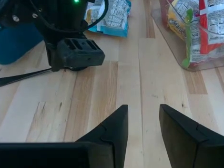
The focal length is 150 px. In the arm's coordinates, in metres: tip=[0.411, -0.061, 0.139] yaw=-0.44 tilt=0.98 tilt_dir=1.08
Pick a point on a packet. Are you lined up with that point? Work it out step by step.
Packet: at (114, 16)
Where the gripper would land if lowered vertically: (132, 157)
Error right in the picture ≈ -0.044 m
Error up in the picture ≈ 0.281 m
Picture right, in the arm's axes = (cos(yaw), sin(yaw)) = (cos(-0.44), sin(-0.44)) = (0.905, -0.426)
Picture up, in the arm's axes = (-sin(yaw), cos(yaw)) = (0.426, 0.905)
Move = error right × picture right + error up × picture up = -0.044 × (0.905, -0.426) + 0.281 × (0.426, 0.905) = (0.080, 0.273) m
New position = tip + move = (0.411, -0.061) + (0.080, 0.273) = (0.491, 0.212) m
Distance to move = √(0.080² + 0.273²) = 0.284 m
Lined up (within 0.02 m)? 0.284 ≥ 0.02, so no
